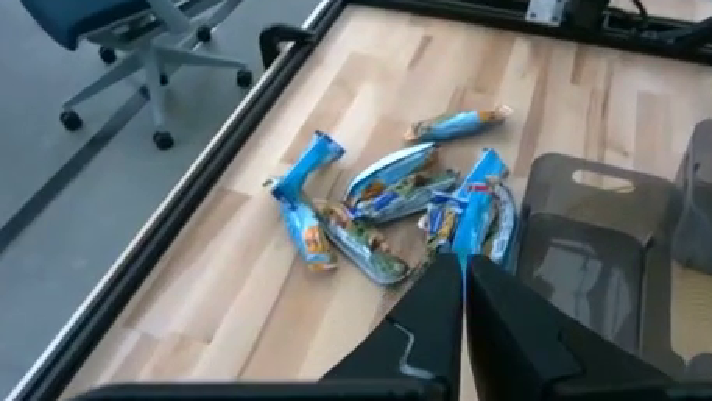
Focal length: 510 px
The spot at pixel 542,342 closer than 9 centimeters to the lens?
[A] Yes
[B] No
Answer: A
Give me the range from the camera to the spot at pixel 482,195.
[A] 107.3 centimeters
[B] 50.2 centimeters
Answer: B
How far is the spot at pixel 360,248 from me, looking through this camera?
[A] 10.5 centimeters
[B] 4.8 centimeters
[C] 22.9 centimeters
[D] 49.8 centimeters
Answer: D
